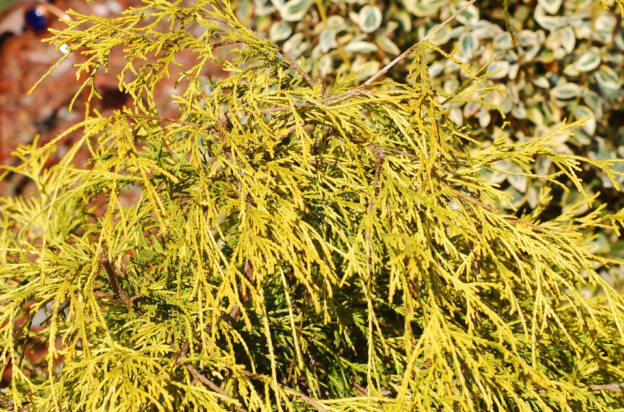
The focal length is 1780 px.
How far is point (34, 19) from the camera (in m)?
1.80
